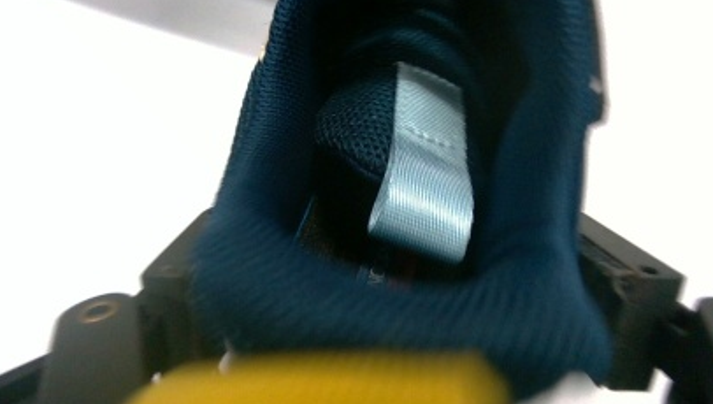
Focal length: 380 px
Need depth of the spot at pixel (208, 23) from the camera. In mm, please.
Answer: 218 mm
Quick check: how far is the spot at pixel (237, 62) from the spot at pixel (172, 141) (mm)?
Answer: 55 mm
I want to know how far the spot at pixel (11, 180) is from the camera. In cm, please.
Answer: 17.7 cm
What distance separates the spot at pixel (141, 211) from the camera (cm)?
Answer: 17.0 cm
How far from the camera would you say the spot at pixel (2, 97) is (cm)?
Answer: 19.6 cm
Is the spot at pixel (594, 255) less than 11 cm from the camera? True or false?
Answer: true
